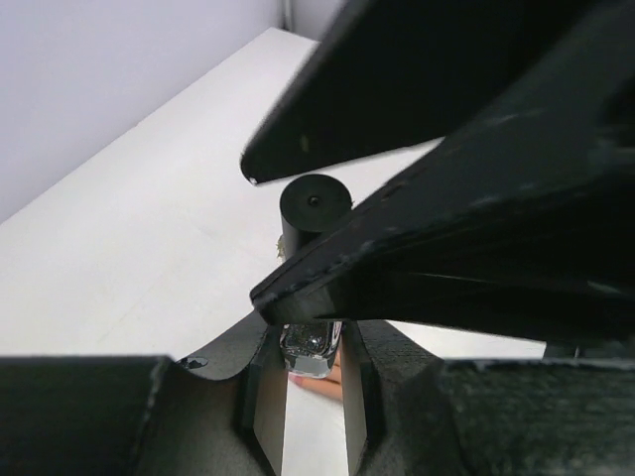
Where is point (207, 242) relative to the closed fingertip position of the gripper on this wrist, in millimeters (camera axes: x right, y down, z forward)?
(-149, -20, 378)

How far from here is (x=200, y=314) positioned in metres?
0.467

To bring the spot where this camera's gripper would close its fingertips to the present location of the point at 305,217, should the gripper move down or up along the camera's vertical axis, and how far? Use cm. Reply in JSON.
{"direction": "up", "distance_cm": 2.2}

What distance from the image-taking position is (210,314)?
468 mm

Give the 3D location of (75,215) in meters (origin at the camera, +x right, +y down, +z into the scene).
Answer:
(-0.348, -0.041, 0.552)

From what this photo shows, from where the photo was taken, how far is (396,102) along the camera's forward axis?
0.100 m

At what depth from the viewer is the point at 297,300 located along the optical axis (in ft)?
0.266

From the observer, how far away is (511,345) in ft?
1.466

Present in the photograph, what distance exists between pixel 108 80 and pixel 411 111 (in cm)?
63.5

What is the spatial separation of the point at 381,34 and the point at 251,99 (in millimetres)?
672

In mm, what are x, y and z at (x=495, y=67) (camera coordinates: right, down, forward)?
(44, -44, 95)

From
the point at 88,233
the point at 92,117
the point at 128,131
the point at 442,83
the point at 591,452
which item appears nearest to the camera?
the point at 591,452

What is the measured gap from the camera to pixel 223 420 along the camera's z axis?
5.2 centimetres

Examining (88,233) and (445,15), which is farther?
(88,233)

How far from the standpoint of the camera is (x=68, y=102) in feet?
1.814

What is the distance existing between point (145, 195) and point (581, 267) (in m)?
0.598

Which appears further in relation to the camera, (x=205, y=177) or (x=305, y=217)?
(x=205, y=177)

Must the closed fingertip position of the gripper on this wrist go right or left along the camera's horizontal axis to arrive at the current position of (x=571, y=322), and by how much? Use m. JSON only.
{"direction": "right", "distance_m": 0.054}

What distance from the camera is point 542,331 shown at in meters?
0.082

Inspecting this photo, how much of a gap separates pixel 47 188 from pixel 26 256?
4.78 inches

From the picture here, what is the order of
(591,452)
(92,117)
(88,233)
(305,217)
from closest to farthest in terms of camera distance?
(591,452) → (305,217) → (88,233) → (92,117)

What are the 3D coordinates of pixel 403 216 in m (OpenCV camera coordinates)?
(0.013, -0.004, 0.060)

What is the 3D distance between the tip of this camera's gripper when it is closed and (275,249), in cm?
37.7

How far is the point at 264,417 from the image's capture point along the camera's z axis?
7.0 centimetres

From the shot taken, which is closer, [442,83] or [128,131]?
[442,83]

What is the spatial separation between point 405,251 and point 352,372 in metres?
0.031

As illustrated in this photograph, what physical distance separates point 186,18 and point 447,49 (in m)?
0.712
